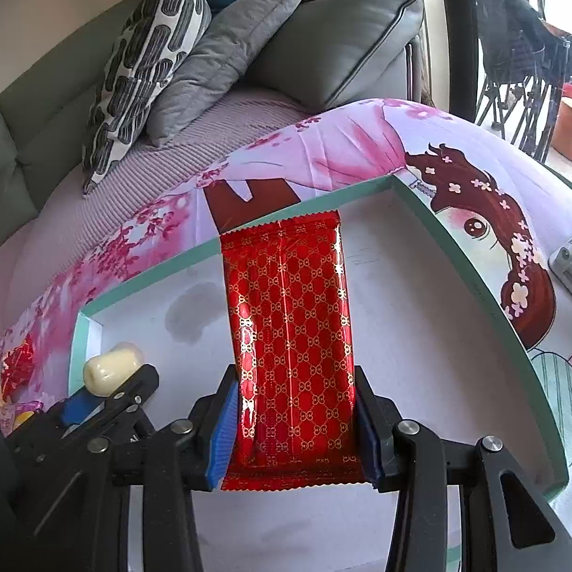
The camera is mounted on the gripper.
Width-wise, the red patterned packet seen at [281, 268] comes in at 4.2 cm.
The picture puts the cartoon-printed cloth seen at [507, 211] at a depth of 18.7 cm.
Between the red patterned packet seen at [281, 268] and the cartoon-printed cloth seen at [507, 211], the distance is 21.1 cm.
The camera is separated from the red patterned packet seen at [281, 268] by 10.9 cm.
